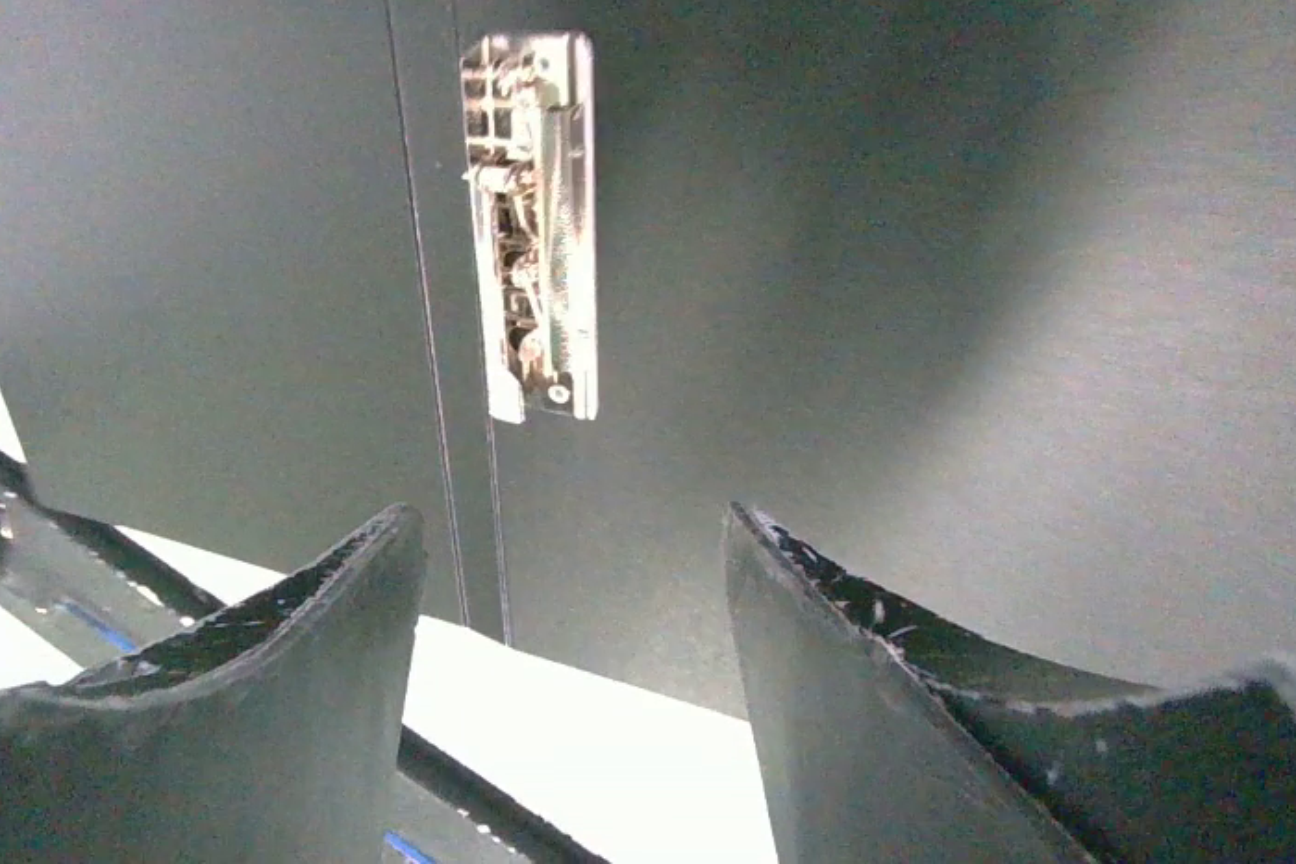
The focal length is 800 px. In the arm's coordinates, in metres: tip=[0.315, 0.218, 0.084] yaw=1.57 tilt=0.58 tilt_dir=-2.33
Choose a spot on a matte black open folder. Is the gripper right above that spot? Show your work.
Matte black open folder: pixel (989, 346)
Where the gripper would land: (696, 367)
Error right in the image ≈ 0.066 m
Error up in the image ≈ 0.018 m
Image right, in the arm's axes = (cos(yaw), sin(yaw)) = (cos(1.57), sin(1.57)) = (0.001, 1.000)
Image up, in the arm's axes = (-sin(yaw), cos(yaw)) = (-1.000, 0.001)
Move = error right * image right + error up * image up = 0.066 * (0.001, 1.000) + 0.018 * (-1.000, 0.001) = (-0.018, 0.066) m
Goal = tip + move = (0.315, 0.218) + (-0.018, 0.066) = (0.297, 0.284) m
Length of the move = sqrt((-0.018)^2 + 0.066^2) = 0.068 m
Lined up (within 0.02 m)? 0.068 >= 0.02, so no
